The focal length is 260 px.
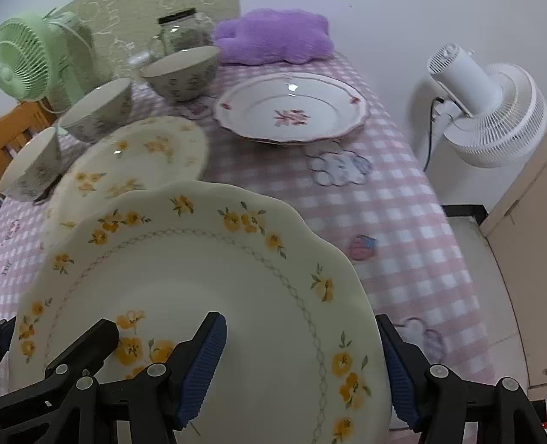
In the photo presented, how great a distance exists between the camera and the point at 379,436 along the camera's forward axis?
64 mm

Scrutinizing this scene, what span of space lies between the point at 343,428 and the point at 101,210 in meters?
0.179

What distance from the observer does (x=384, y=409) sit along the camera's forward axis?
0.226ft

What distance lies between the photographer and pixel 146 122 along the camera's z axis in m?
0.285

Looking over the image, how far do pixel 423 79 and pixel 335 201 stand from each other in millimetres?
581

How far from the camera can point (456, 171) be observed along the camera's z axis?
2.685 feet

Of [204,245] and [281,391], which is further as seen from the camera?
[204,245]

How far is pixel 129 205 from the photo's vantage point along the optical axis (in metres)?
0.150

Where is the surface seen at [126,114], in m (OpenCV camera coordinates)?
(-0.216, -0.162, 0.318)

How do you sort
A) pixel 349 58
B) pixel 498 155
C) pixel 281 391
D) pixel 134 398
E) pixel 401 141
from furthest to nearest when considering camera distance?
pixel 349 58 → pixel 498 155 → pixel 401 141 → pixel 281 391 → pixel 134 398

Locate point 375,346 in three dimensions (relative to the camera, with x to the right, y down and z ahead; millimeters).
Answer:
(38, 46, 85)

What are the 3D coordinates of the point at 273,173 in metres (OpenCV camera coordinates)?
(0.000, -0.047, 0.254)

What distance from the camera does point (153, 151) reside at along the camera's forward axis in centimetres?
27.7

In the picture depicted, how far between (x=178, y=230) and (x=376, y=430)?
14.4 cm

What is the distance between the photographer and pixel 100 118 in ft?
0.910

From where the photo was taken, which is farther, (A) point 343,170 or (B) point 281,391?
(A) point 343,170

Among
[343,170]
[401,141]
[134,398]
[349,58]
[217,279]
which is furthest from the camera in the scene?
[349,58]

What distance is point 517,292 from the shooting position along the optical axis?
0.742 m

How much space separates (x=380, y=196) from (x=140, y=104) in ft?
1.390

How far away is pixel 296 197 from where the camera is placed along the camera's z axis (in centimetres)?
23.3

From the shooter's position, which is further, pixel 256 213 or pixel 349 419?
pixel 256 213

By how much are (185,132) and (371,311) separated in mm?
247

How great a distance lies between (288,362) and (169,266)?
0.086m
